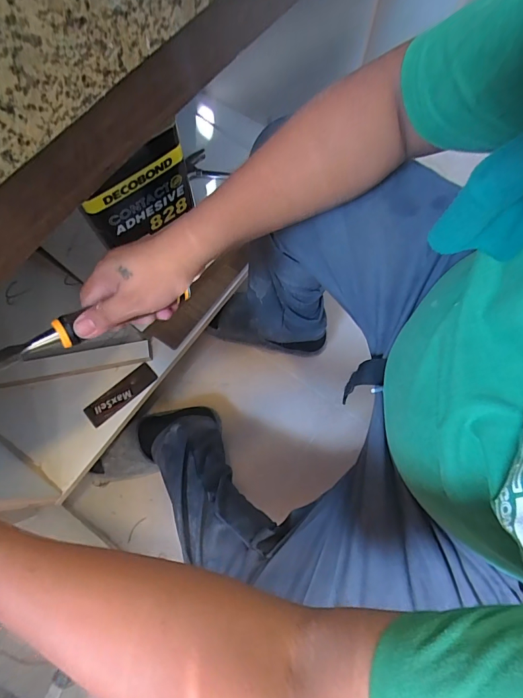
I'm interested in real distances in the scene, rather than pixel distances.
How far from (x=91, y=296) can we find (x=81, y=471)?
399 mm

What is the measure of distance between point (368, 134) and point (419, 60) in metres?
0.061

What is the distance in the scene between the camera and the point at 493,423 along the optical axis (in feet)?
0.898

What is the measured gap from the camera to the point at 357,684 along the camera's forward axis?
184 millimetres

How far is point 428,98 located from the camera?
0.978ft

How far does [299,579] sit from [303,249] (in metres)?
0.388

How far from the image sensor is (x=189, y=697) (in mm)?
206

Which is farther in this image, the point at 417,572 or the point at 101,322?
the point at 417,572

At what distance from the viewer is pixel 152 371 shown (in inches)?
27.07

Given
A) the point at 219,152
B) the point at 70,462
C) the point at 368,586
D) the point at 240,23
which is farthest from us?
the point at 219,152

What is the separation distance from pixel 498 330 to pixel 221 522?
16.42 inches

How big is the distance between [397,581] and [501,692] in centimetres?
27.0

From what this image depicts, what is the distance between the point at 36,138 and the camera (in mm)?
224

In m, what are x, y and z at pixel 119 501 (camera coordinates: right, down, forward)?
(-0.277, 0.299, 0.743)

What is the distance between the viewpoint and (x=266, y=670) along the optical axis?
212mm

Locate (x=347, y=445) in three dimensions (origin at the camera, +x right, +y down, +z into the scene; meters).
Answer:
(0.176, 0.198, 0.778)

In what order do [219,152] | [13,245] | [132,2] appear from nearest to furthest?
[132,2], [13,245], [219,152]

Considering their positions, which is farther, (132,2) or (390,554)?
(390,554)

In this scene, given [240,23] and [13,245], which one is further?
[240,23]

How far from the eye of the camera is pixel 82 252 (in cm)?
69.8

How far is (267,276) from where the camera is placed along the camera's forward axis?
0.619 meters

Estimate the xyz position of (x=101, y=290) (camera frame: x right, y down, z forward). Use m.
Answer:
(-0.143, -0.053, 0.339)

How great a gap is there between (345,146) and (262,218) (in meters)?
0.092
